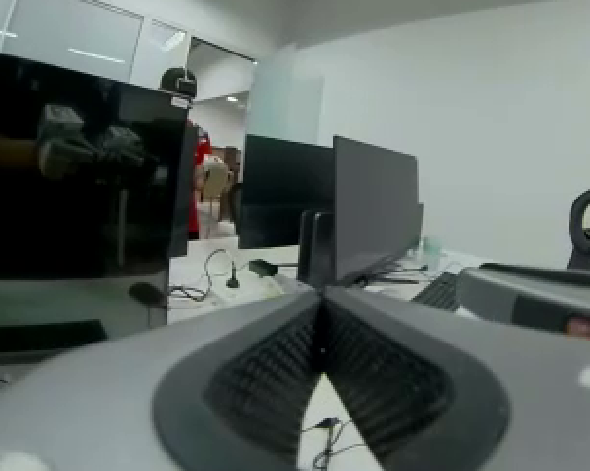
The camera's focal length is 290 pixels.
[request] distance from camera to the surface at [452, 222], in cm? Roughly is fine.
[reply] 202
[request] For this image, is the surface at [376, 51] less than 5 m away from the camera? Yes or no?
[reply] yes
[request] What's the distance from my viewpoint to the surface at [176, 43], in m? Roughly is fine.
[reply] 2.37
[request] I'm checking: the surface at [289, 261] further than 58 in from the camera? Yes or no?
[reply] no
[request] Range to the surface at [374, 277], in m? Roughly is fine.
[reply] 1.07
